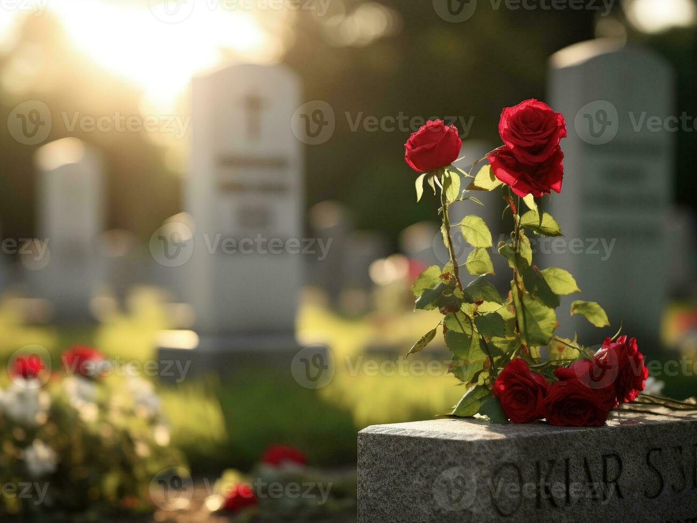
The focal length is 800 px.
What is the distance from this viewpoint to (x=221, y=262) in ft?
25.2

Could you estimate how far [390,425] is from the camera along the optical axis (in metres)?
2.24

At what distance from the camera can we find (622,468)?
2200mm

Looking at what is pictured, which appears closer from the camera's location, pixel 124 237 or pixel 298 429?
pixel 298 429

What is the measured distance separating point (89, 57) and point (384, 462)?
108 ft

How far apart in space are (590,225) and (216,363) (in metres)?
3.69

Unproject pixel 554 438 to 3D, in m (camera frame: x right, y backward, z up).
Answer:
(0.53, -2.07, -0.46)

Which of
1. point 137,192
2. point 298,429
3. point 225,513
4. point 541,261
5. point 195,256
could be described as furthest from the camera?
point 137,192

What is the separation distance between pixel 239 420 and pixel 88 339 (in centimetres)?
650

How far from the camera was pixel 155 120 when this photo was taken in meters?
8.30

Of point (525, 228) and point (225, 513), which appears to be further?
point (225, 513)

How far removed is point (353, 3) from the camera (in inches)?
1033

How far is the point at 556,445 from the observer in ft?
6.82

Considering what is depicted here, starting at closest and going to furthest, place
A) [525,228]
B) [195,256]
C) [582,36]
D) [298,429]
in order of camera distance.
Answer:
[525,228] → [298,429] → [195,256] → [582,36]

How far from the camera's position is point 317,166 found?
28377 millimetres

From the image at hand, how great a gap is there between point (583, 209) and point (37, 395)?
5256 mm

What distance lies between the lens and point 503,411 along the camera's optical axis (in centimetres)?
221

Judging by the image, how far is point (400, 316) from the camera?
400 inches

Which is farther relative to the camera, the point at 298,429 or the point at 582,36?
the point at 582,36

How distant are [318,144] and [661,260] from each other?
21.5 meters

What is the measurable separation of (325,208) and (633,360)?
2045 centimetres

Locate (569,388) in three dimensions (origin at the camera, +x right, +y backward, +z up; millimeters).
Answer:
(589, -2132, -337)

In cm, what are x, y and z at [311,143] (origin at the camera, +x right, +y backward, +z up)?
(-131, -2825, 416)
